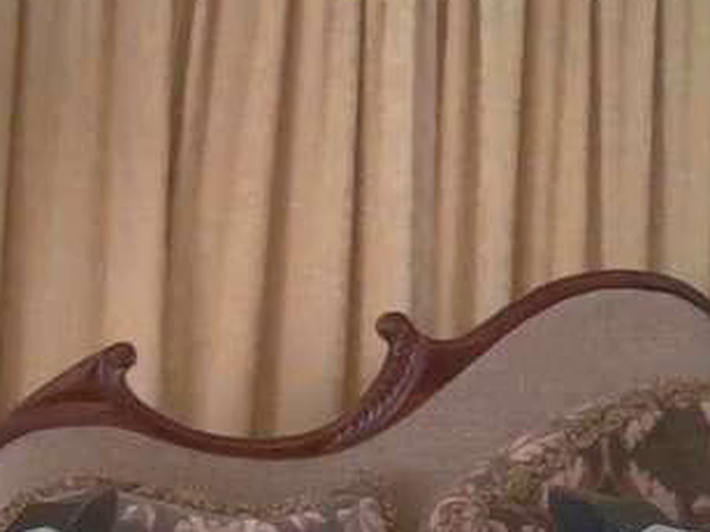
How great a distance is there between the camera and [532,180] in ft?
8.29

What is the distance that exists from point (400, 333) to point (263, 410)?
0.61 meters

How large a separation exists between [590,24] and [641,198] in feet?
1.63

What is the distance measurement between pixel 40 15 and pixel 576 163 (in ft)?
4.78

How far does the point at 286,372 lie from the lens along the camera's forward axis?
92.35 inches

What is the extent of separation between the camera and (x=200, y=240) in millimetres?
2319

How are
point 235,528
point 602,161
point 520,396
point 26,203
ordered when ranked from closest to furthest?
1. point 235,528
2. point 520,396
3. point 26,203
4. point 602,161

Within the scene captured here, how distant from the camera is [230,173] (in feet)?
7.63

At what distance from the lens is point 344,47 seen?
237.7cm

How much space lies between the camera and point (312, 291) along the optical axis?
234.9cm

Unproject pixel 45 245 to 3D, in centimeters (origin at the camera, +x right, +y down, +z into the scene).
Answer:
(-76.8, -5.2, 222.2)

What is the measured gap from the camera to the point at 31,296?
2216mm

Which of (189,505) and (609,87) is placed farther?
(609,87)

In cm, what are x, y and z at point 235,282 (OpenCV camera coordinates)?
(-30.6, 4.2, 231.4)

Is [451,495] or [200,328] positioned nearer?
[451,495]

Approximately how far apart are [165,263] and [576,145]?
115.9 centimetres

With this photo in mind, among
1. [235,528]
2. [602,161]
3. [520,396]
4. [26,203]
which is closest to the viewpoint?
[235,528]

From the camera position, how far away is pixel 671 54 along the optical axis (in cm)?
260.7

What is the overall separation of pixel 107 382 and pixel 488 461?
2.424 feet

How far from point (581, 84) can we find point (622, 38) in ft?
0.58

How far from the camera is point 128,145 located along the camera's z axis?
2253 mm

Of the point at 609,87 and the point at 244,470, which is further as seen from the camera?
the point at 609,87

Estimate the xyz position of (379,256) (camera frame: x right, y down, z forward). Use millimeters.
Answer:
(59, -23, 2367)
